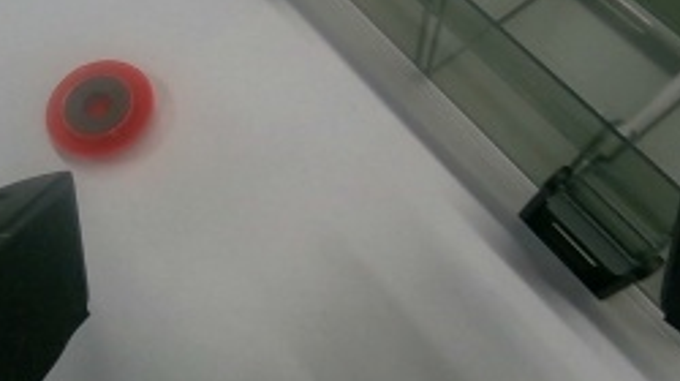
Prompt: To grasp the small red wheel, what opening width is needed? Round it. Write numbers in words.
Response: one inch

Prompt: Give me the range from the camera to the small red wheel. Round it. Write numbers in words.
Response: six inches

